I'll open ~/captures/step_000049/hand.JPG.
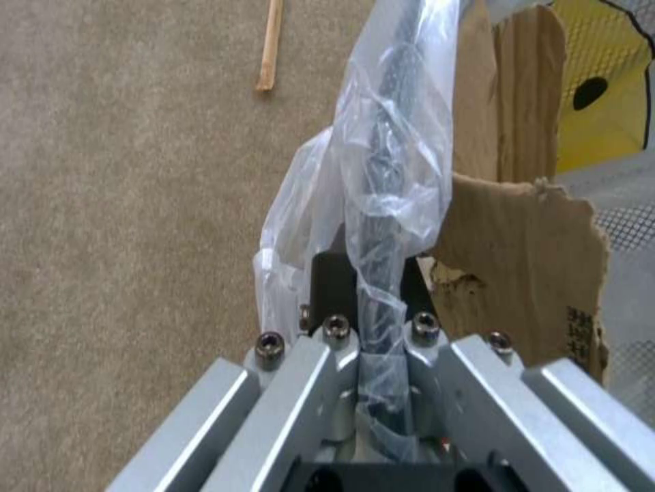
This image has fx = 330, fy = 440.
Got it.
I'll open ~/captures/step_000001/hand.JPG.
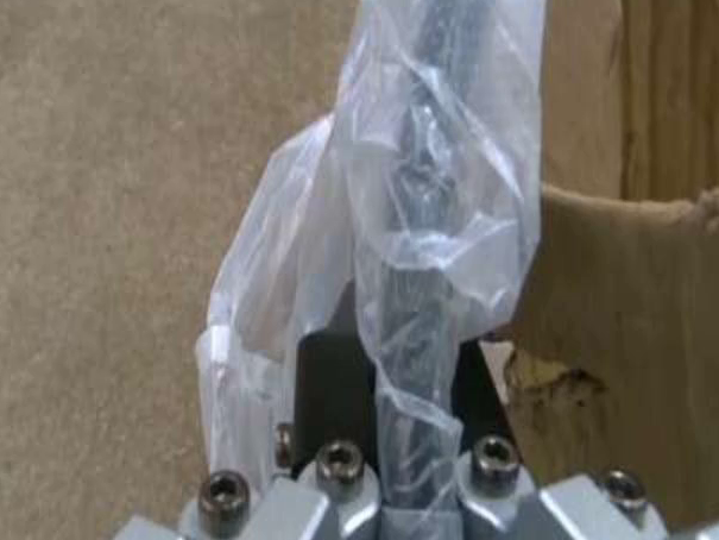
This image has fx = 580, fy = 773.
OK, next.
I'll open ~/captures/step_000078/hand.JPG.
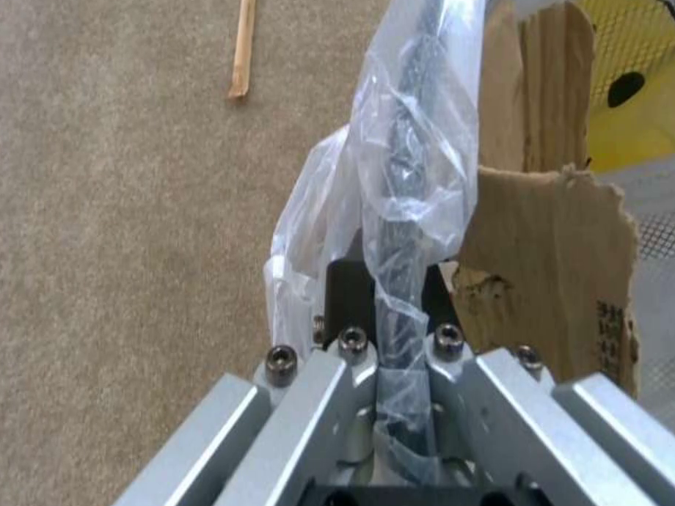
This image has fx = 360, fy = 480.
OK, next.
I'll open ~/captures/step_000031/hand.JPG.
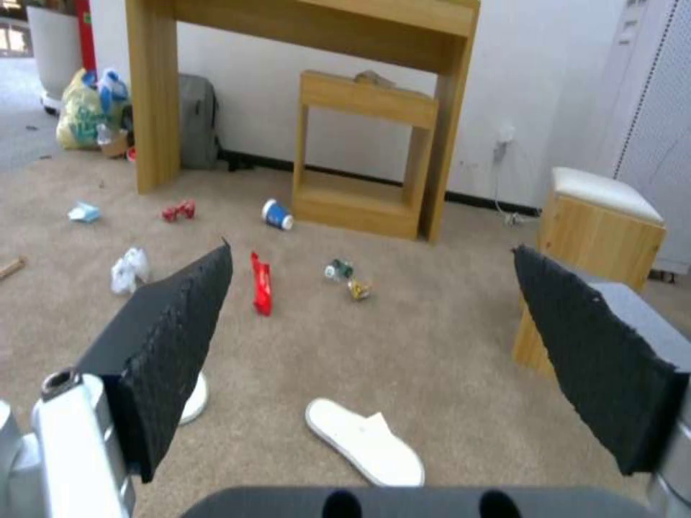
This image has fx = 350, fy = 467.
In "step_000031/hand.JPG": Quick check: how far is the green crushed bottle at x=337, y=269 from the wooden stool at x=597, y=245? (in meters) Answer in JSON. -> {"result_m": 0.757}
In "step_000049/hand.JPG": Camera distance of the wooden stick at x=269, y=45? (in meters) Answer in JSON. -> {"result_m": 0.483}
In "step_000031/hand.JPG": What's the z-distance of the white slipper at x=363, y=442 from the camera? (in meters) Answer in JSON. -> {"result_m": 0.701}
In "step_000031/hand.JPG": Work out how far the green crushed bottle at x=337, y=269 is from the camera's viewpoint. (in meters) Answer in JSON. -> {"result_m": 1.231}
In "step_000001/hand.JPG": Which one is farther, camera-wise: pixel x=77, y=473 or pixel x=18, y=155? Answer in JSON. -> {"result": "pixel x=18, y=155"}
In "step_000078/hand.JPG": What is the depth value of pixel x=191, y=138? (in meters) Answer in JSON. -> {"result_m": 0.426}
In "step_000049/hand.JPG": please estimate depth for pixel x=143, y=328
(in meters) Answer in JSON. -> {"result_m": 0.352}
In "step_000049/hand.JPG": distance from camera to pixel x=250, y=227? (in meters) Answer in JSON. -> {"result_m": 0.406}
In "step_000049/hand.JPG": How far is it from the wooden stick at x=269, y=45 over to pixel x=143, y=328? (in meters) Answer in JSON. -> {"result_m": 0.333}
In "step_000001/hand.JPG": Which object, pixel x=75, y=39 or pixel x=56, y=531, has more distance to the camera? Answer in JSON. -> {"result": "pixel x=75, y=39"}
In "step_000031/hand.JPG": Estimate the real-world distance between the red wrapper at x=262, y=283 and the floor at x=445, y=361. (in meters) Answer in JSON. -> {"result_m": 0.576}
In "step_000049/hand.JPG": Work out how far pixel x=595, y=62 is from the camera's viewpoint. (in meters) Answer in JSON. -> {"result_m": 0.156}
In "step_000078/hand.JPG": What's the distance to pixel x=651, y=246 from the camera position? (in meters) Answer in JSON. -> {"result_m": 0.197}
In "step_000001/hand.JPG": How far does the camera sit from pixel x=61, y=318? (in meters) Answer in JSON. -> {"result_m": 0.361}
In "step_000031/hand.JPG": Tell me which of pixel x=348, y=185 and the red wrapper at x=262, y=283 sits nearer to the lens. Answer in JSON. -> {"result": "red wrapper at x=262, y=283"}
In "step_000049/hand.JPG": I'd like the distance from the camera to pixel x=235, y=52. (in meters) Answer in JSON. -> {"result_m": 0.485}
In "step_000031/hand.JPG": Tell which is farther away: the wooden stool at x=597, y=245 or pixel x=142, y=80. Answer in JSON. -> {"result": "pixel x=142, y=80"}
